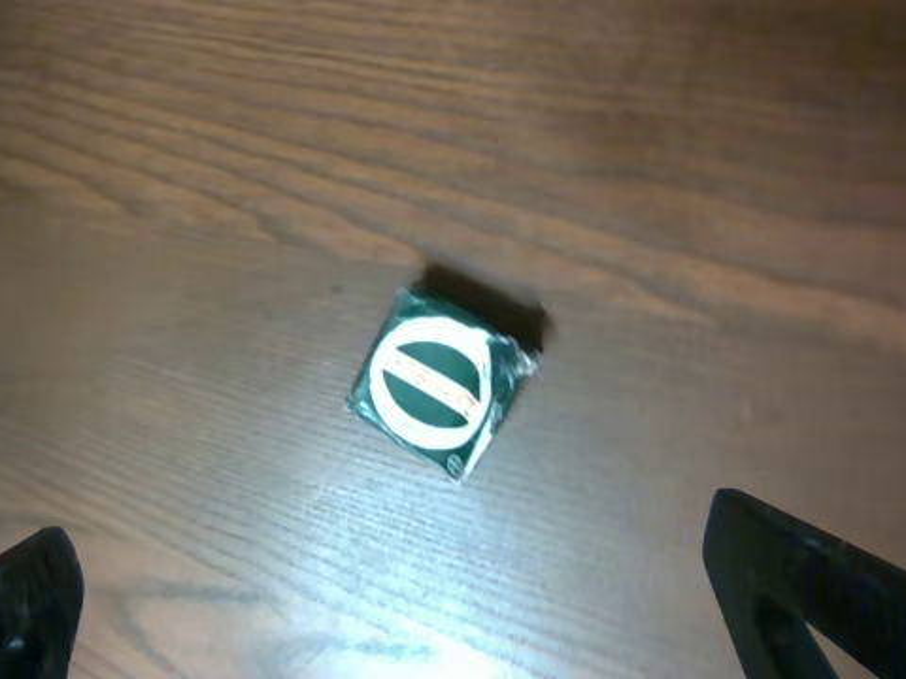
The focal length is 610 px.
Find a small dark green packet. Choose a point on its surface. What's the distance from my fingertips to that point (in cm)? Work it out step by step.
Where the fingertips would meet: pixel (370, 561), depth ≈ 9.5 cm
Small dark green packet: pixel (446, 368), depth ≈ 25.4 cm
Forward = object depth − fingertip depth = 25.4 − 9.5 = 15.9 cm
Right of the fingertips ≈ 3.1 cm
Down from the fingertips ≈ -2.2 cm
Distance = √(forward² + right² + down²) = √(15.9² + 3.1² + (-2.2)²) = 16.3 cm
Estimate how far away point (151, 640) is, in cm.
34.3
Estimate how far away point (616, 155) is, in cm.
25.2
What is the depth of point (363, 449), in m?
0.296
